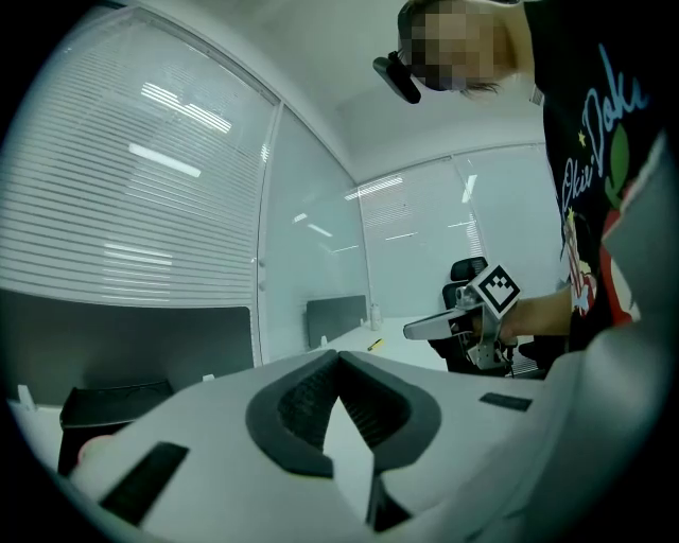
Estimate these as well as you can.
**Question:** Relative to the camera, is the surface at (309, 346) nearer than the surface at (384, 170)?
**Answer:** Yes

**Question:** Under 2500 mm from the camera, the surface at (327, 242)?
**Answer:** Yes

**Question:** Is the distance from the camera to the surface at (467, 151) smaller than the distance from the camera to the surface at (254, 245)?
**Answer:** No

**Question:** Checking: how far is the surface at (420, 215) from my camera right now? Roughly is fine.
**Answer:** Approximately 1468 mm

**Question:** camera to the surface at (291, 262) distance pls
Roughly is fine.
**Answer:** Approximately 748 mm

